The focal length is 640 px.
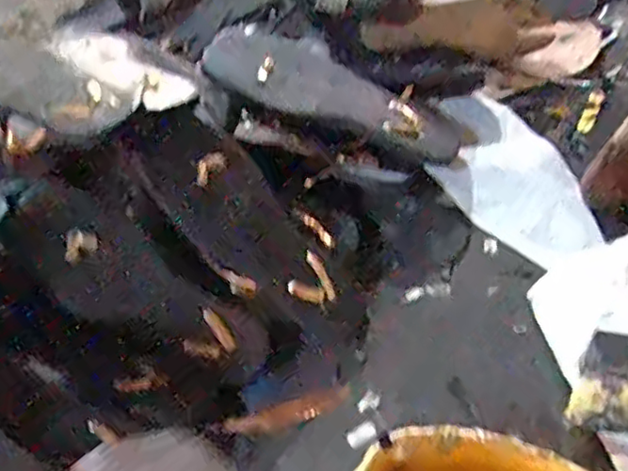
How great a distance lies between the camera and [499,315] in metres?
0.57

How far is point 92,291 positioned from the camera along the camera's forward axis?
20.50 inches

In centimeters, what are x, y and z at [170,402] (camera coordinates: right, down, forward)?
(-11.8, 13.7, 52.6)

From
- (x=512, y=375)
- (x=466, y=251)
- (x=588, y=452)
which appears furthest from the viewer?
(x=466, y=251)

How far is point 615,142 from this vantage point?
614 millimetres

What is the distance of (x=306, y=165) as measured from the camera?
2.065 feet

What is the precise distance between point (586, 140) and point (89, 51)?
53.5 cm

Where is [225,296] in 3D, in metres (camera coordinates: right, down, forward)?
(-0.078, 0.054, 0.564)

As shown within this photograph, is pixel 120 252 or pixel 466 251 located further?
pixel 466 251

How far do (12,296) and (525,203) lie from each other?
1.540 feet

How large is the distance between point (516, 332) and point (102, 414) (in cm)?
34.8

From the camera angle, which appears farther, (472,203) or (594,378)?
(472,203)

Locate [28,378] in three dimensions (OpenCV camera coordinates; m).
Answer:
(-0.213, 0.106, 0.478)

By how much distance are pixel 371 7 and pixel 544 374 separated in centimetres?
49.8

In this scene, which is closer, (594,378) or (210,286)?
(594,378)

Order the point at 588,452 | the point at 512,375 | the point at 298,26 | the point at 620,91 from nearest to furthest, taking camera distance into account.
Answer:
the point at 588,452 < the point at 512,375 < the point at 620,91 < the point at 298,26

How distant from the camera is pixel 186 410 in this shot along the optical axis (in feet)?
1.74

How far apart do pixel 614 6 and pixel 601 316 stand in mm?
465

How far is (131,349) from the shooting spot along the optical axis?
52.5cm

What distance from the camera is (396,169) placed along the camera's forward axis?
64.2cm

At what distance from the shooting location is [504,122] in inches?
27.35

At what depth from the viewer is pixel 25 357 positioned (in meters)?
0.48

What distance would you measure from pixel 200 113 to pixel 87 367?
234mm
